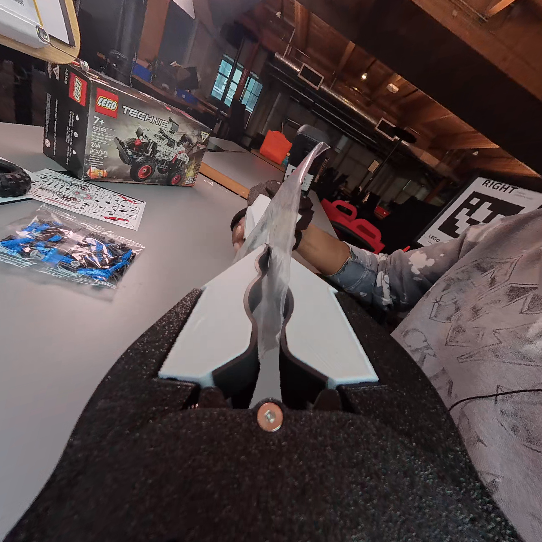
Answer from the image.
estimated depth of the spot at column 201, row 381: 6.3 cm.
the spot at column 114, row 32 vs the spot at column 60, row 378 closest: The spot at column 60, row 378.
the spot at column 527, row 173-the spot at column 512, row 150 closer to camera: The spot at column 512, row 150.
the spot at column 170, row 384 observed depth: 6.2 cm.
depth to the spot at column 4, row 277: 19.0 cm.
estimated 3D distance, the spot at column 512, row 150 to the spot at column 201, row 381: 515.9 cm.
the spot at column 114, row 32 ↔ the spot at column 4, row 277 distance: 365.9 cm.
